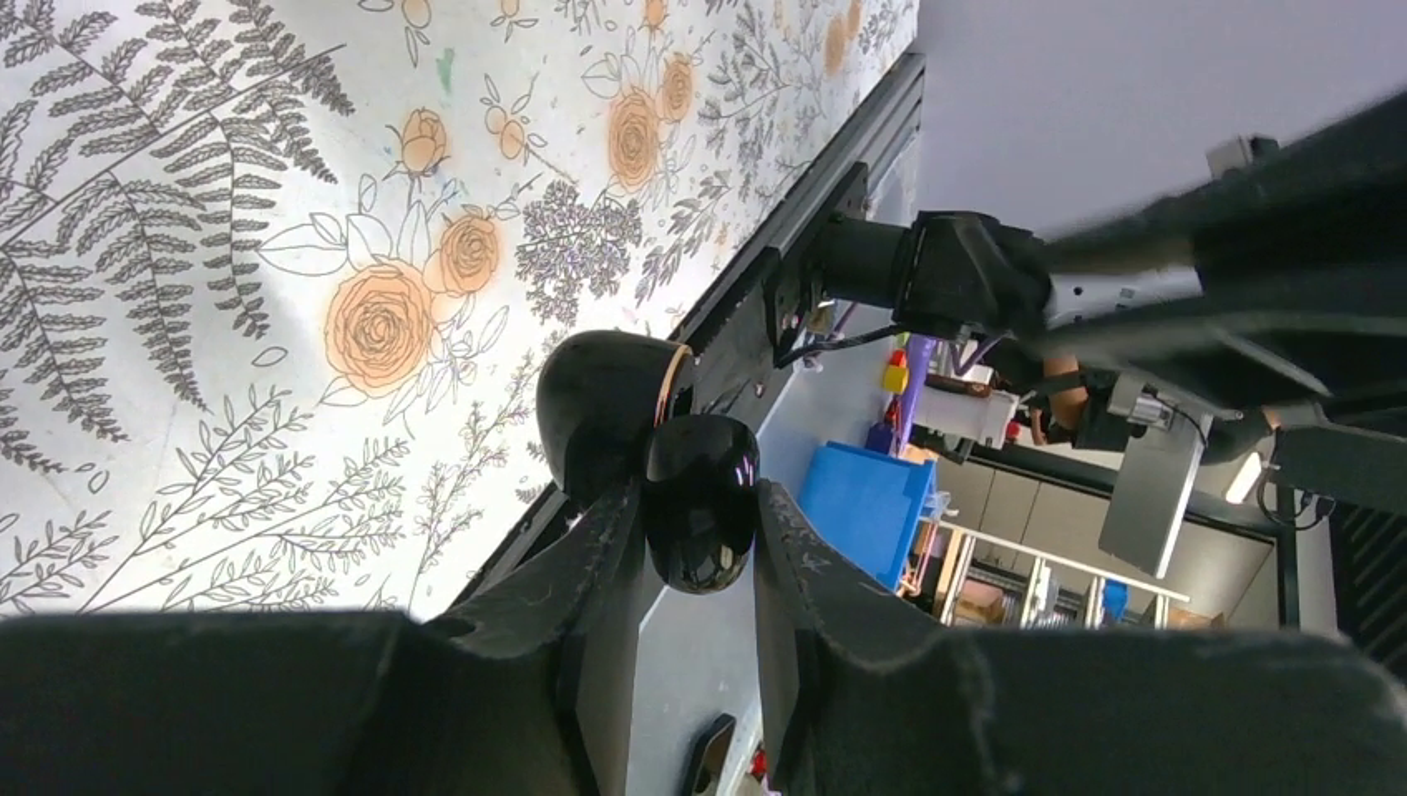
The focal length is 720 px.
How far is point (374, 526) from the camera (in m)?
0.232
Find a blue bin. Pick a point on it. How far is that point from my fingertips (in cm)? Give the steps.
Where the fingertips would meet: at (696, 495), depth ≈ 14.9 cm
Blue bin: at (866, 488), depth ≈ 67.1 cm
Forward = object depth - fingertip depth = 67.1 - 14.9 = 52.2 cm
Right of the fingertips ≈ 15.3 cm
Down from the fingertips ≈ 5.9 cm
Total distance = √(forward² + right² + down²) = √(52.2² + 15.3² + 5.9²) = 54.7 cm
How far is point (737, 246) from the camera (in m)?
0.433
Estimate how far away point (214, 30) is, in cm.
15.7
